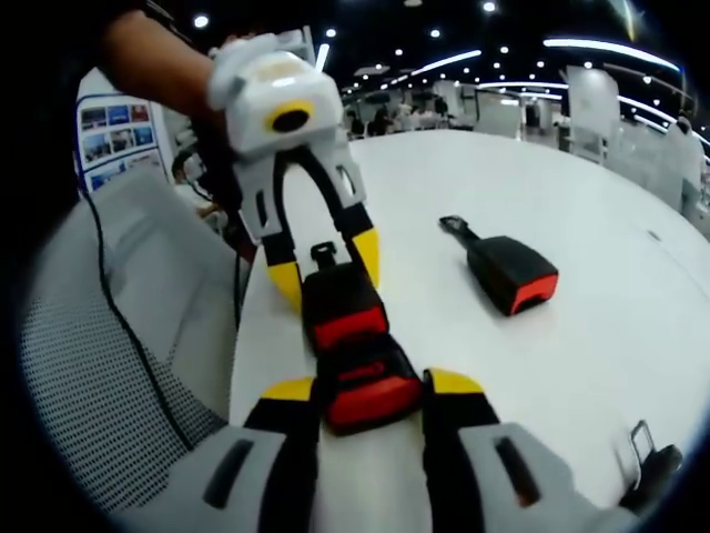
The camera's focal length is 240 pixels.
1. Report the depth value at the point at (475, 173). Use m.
0.421 meters
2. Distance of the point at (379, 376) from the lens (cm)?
10.2 centimeters
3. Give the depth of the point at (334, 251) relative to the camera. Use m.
0.250 meters
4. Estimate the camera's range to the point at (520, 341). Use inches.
4.9 inches
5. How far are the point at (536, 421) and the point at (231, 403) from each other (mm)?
189 millimeters
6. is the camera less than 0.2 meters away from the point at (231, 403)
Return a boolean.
true
